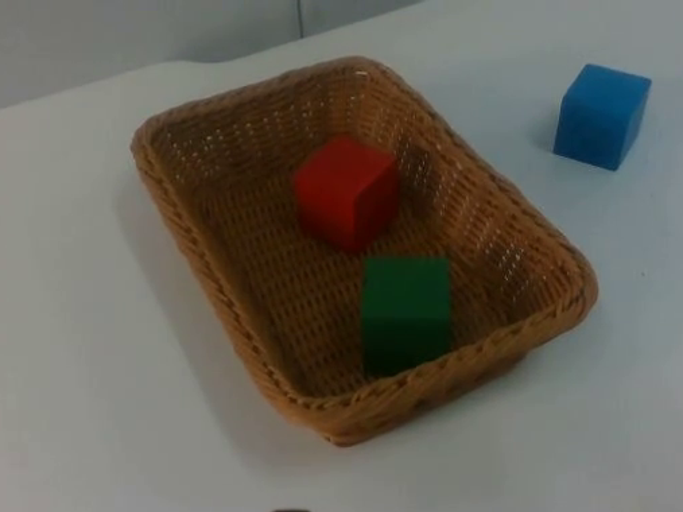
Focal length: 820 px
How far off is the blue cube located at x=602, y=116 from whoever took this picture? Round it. approximately 58 cm
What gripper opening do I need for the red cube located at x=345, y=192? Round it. approximately 7 cm
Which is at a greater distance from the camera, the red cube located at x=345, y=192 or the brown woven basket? the red cube
